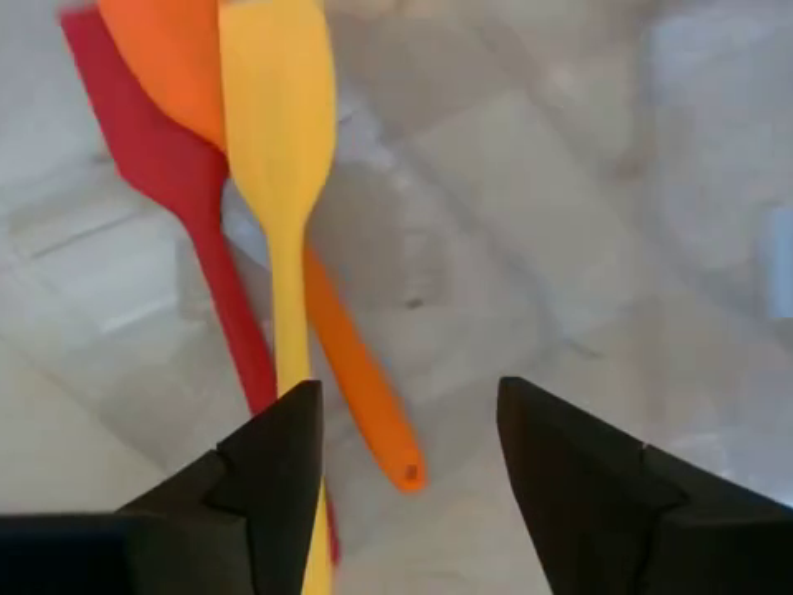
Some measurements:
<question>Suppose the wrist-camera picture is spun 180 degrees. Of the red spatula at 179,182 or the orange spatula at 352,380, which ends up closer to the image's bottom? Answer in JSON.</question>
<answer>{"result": "the red spatula"}</answer>
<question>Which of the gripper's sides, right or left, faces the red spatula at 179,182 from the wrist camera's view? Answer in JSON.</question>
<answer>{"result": "left"}</answer>
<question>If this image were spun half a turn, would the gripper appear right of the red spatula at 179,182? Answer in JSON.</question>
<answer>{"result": "no"}</answer>
